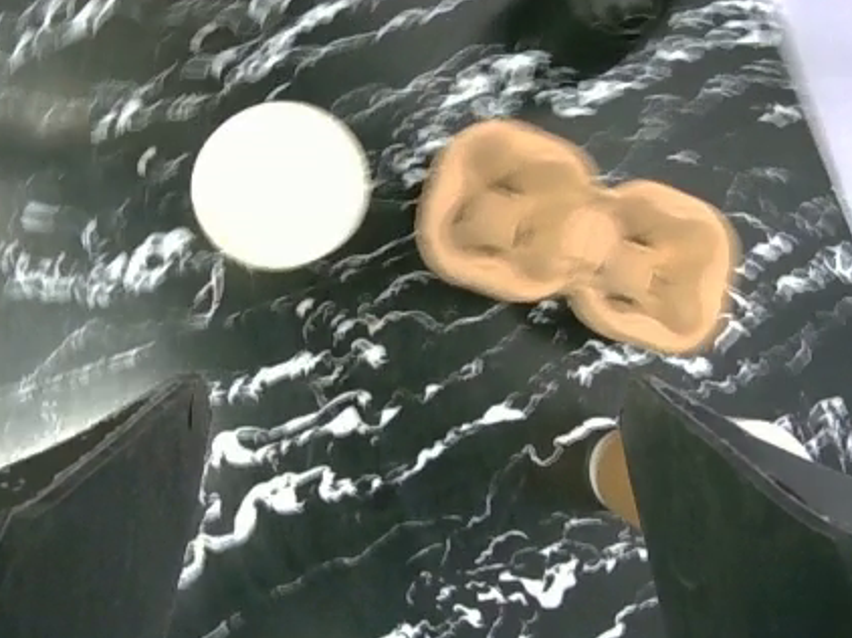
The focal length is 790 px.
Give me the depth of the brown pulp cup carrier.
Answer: about 54 cm
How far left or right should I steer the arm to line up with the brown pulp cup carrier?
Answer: 7 cm right
